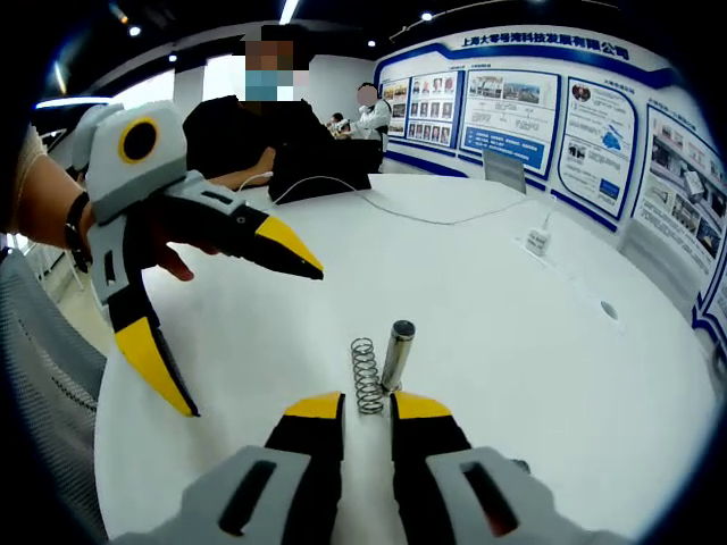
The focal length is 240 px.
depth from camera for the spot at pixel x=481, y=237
The z-distance from the camera to the spot at pixel x=481, y=237 is 35 cm.
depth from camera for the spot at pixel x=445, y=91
The z-distance from the camera to the spot at pixel x=445, y=91 is 219 cm.
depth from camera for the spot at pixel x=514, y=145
The z-distance from the camera to the spot at pixel x=514, y=145 is 172 cm.
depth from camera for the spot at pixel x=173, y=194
The z-distance from the camera to the spot at pixel x=173, y=194 is 11 cm.
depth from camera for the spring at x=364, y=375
The z-distance from the camera to the spring at x=364, y=375 is 15 cm.
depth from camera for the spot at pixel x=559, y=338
The z-distance from the camera to the spot at pixel x=559, y=338 is 18 cm.
